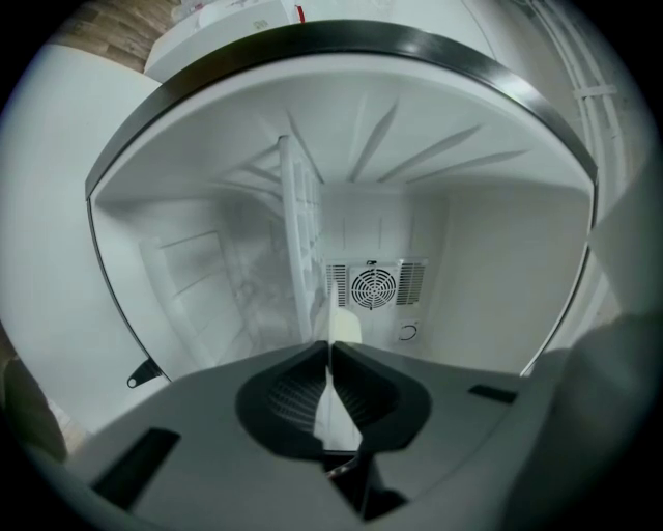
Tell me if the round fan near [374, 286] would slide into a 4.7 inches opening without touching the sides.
yes
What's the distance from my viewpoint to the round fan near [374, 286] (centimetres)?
about 26.8 centimetres
